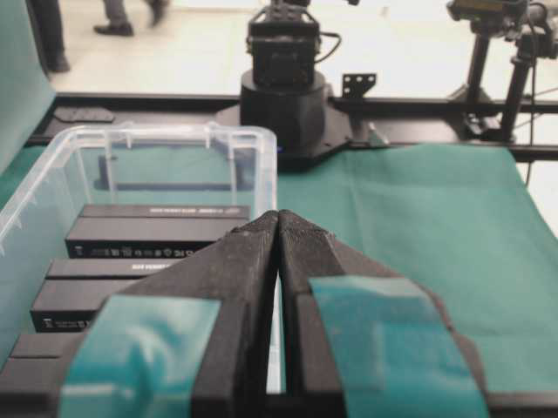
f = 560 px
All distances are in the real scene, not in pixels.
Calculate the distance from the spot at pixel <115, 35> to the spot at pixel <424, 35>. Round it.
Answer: Around 208 centimeters, point to point.
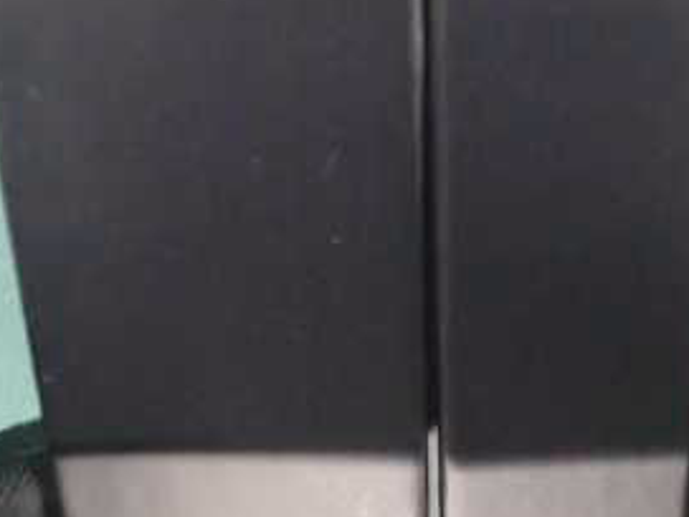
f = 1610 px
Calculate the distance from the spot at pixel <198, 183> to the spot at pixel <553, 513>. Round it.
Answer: Around 4 centimeters, point to point.
